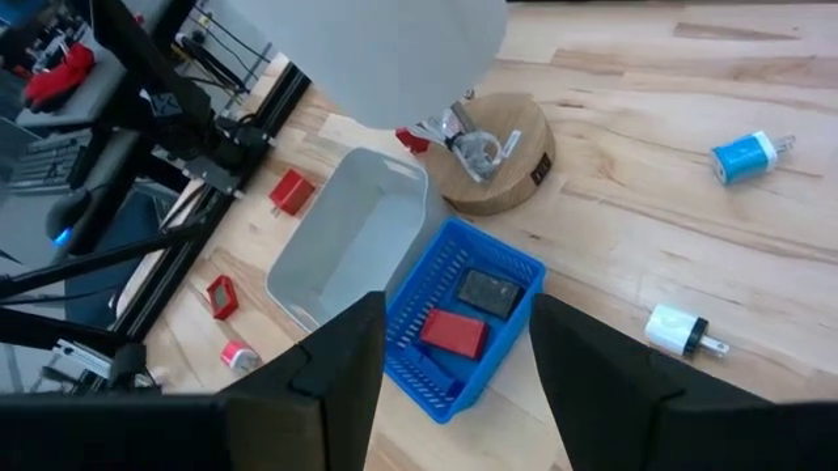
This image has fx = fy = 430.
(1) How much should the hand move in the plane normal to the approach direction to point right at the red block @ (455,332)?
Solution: 0.9 in to the right; 6.7 in down.
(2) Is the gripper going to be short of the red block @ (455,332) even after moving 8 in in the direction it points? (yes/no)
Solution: Yes.
